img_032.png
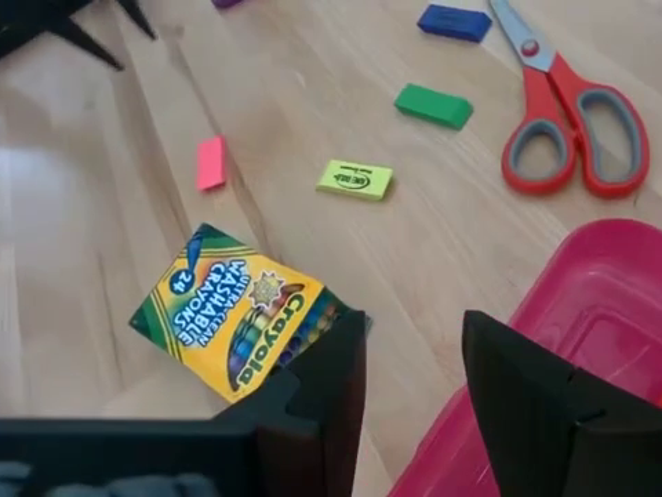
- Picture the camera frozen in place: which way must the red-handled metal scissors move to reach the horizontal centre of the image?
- left
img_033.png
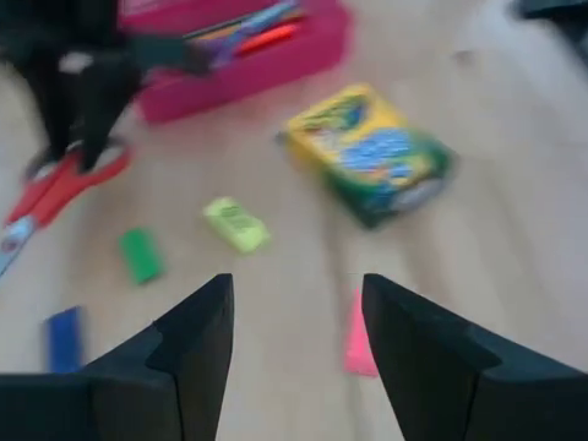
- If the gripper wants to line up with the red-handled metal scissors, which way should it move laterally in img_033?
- left
